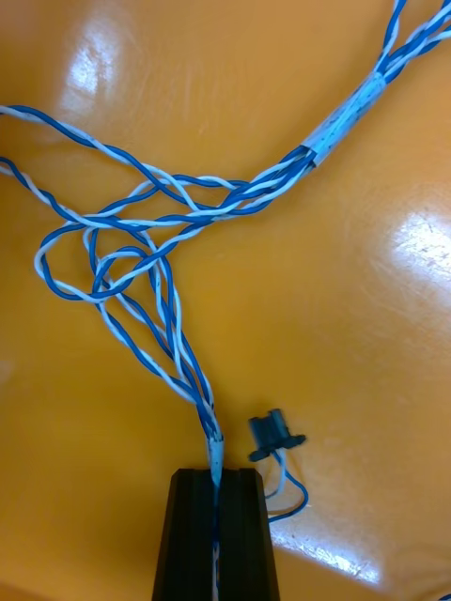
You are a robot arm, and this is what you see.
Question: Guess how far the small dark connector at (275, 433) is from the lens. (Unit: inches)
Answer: 3.8 in

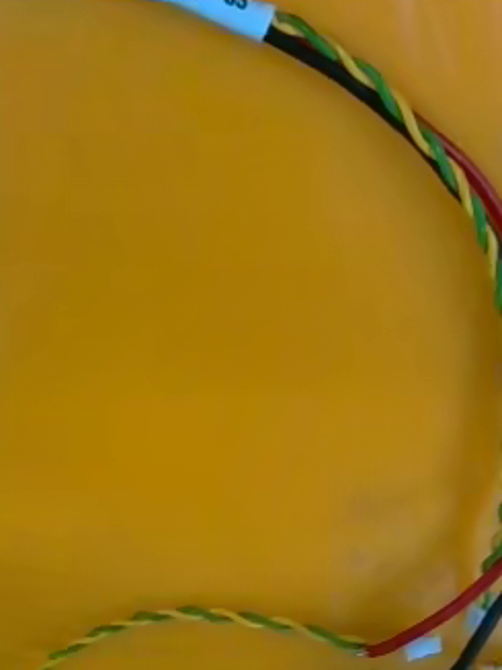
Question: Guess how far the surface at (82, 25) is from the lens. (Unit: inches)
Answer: 4.1 in

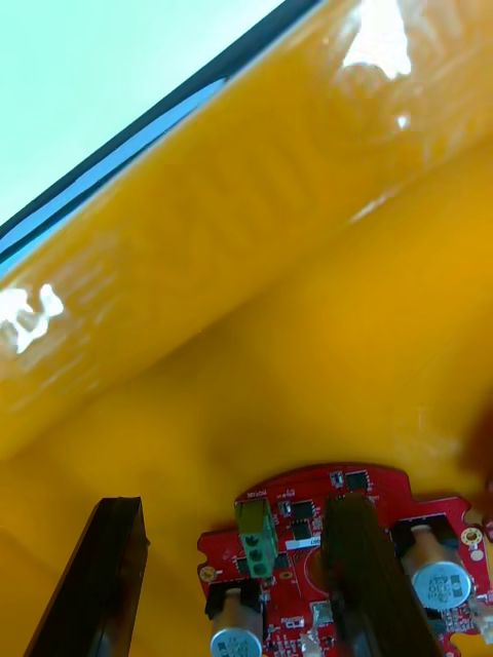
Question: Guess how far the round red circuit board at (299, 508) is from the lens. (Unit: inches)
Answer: 4.9 in

